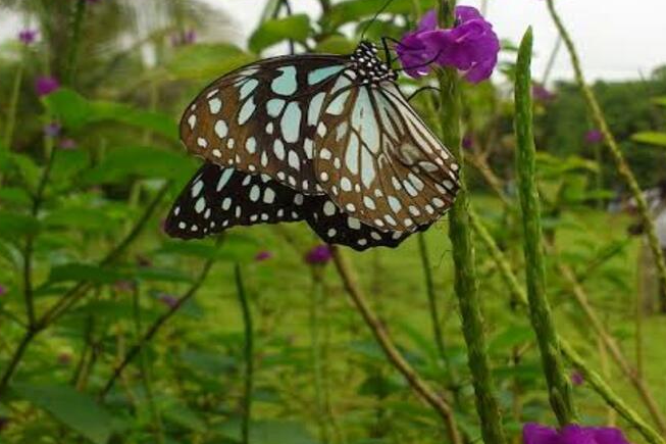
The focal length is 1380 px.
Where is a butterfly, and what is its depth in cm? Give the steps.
Pixel: (314, 152)
Opposite edges: (184, 142), (455, 160)
Size in pixels = √((455 − 184)² + (160 − 142)²) = 272 px
True size ≈ 7.8 cm
Depth = focal length × true size ÷ size in pixels = 1380 × 7.8 ÷ 272 = 39.6 cm
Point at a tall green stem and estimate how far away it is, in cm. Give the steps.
Pixel: (536, 245)
Opposite edges: (527, 28), (561, 423)
Size in pixels = √((561 − 527)² + (423 − 28)²) = 396 px
True size ≈ 8.5 cm
Depth = focal length × true size ÷ size in pixels = 1380 × 8.5 ÷ 396 = 29.6 cm
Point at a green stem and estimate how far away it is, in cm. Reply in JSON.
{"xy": [647, 231], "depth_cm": 39.1}
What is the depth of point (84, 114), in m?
0.487
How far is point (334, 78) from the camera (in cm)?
41.5
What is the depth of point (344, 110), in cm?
40.6
